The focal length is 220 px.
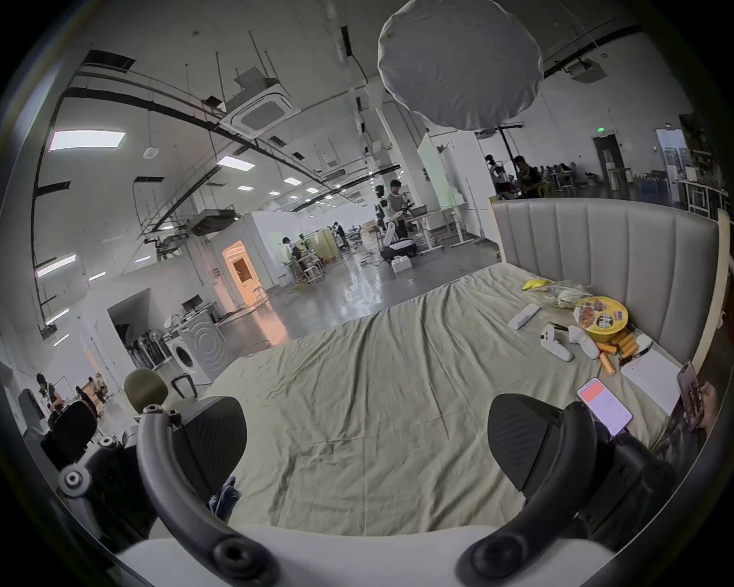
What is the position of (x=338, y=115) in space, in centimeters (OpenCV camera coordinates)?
(-98.2, -600.6, 565.5)

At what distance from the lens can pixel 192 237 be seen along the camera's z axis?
604.9cm

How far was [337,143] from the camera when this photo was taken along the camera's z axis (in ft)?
22.182

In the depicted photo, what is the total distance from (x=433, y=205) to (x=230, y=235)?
6.817 metres

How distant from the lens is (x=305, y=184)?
23.111 feet

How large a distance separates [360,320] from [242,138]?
16.013 feet

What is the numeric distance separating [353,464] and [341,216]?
7574 millimetres

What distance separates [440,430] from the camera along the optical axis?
429 millimetres

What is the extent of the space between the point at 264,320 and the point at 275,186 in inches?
212.26

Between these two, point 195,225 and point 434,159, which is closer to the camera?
point 434,159

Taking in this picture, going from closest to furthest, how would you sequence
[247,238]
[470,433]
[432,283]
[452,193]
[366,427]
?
[470,433]
[366,427]
[432,283]
[452,193]
[247,238]

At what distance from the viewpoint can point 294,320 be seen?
11.874ft

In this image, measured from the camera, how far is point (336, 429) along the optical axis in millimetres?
539

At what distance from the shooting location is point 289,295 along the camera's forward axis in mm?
5696

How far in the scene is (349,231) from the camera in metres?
7.360

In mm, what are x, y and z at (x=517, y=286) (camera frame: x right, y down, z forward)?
(666, -31, 817)

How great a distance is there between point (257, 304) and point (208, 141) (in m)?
5.152

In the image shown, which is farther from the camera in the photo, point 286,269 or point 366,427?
point 286,269

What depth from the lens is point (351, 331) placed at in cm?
111.6

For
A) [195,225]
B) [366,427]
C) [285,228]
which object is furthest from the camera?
[285,228]

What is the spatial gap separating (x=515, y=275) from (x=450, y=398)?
745 mm

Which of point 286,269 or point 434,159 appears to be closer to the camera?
point 434,159

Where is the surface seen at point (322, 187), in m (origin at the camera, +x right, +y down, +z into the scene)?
(-1.609, -3.828, 7.093)
